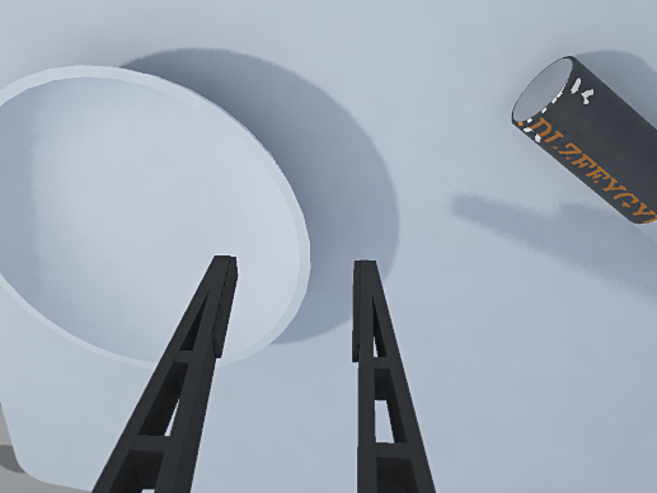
the bowl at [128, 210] left or right of hand: Left.
distance from fingertips to the battery: 83 mm.
fingers to the bowl forward along the gripper's pointing direction: 49 mm.
gripper advance to level with the surface at [167, 319]: 36 mm.
the surface at [167, 319] horizontal side vs hand: Left.
